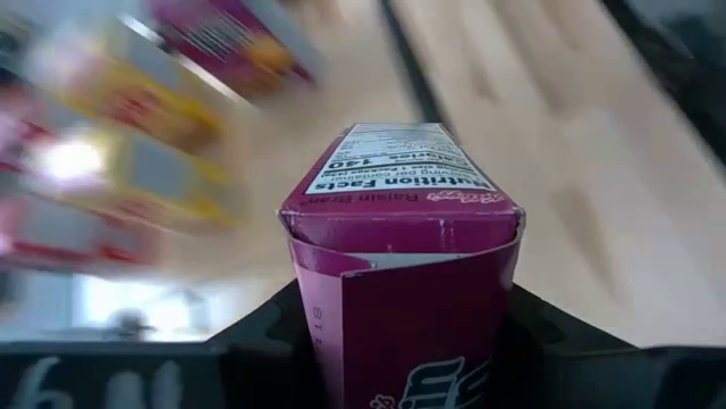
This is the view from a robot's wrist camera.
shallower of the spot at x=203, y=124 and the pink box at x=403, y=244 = the pink box at x=403, y=244
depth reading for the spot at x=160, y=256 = 35 cm
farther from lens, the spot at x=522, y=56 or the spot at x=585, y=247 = the spot at x=522, y=56
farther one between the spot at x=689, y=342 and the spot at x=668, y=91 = the spot at x=668, y=91
